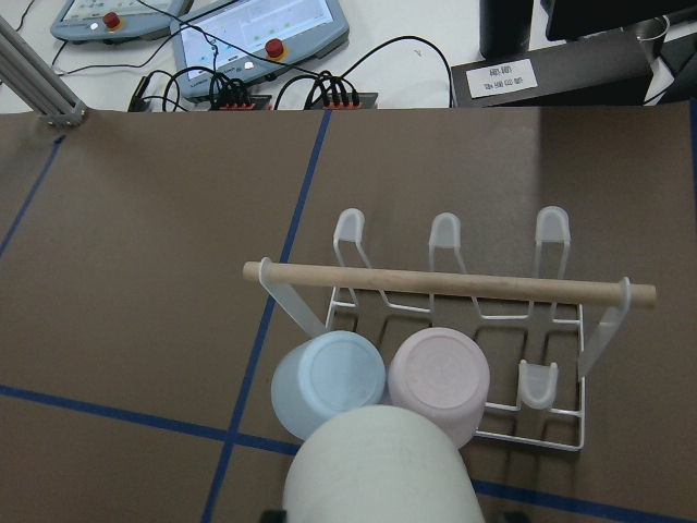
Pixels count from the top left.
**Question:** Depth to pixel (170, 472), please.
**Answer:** about 47.0 cm

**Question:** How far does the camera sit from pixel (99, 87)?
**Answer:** about 94.3 cm

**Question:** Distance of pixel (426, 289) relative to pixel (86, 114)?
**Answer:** about 64.3 cm

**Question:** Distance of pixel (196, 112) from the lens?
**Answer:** about 68.8 cm

